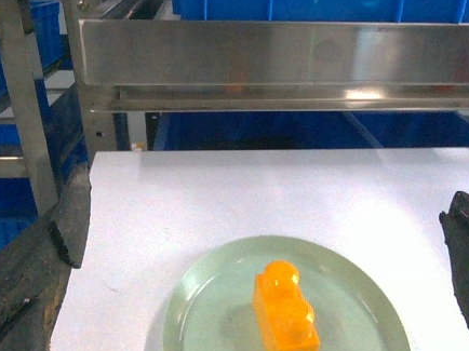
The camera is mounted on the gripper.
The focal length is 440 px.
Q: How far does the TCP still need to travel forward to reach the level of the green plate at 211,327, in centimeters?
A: 13.2
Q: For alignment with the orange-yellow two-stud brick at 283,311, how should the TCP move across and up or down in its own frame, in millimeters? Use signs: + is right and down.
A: 33, 199
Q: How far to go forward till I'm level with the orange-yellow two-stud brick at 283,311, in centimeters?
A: 11.3
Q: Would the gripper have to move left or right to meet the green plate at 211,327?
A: left
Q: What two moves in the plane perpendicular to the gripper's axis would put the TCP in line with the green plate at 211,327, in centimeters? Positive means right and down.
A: -1.8, 24.6
